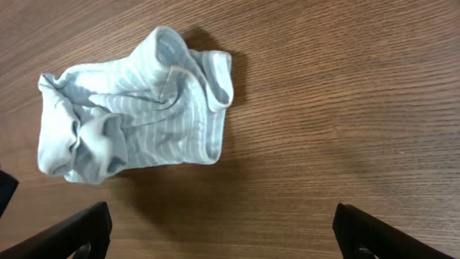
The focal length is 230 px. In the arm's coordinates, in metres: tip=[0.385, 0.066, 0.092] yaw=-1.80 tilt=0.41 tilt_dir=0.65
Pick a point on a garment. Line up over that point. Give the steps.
Garment: at (133, 115)
Where the gripper would land: (268, 151)
Gap right in the image ≈ -0.120 m
Gap up in the image ≈ 0.027 m
Image right, in the arm's axes = (cos(yaw), sin(yaw)) = (cos(-1.80), sin(-1.80)) = (-0.227, -0.974)
Image up, in the arm's axes = (-sin(yaw), cos(yaw)) = (0.974, -0.227)
Move = gap right × image right + gap up × image up = -0.120 × (-0.227, -0.974) + 0.027 × (0.974, -0.227) = (0.054, 0.111) m
Target = tip + move = (0.385, 0.066) + (0.054, 0.111) = (0.439, 0.177) m
Length of the move = √(0.054² + 0.111²) = 0.123 m
Lined up to begin with (within 0.02 m)? 0.123 ≥ 0.02, so no
